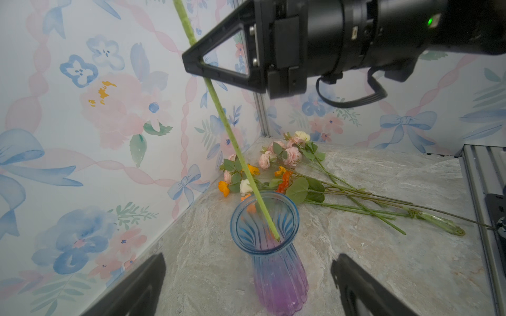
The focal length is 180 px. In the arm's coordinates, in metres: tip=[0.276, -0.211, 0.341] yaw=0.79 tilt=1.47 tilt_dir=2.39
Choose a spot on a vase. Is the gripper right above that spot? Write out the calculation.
Vase: at (282, 285)
Going straight down, the gripper lands: below the picture
Offset right in the picture: about -0.004 m
Offset up in the picture: about 0.088 m
Picture right, in the arm's axes = (cos(yaw), sin(yaw)) = (cos(0.79), sin(0.79)) = (0.704, 0.710)
Picture up, in the arm's axes = (-sin(yaw), cos(yaw)) = (-0.710, 0.704)
Move = offset right * picture right + offset up * picture up = -0.004 * (0.704, 0.710) + 0.088 * (-0.710, 0.704) = (-0.065, 0.059) m
Goal = tip + move = (0.276, -0.211) + (-0.065, 0.059) = (0.211, -0.152) m
Length of the move = sqrt((-0.065)^2 + 0.059^2) = 0.088 m
Lined up (within 0.02 m)? 0.088 >= 0.02, so no
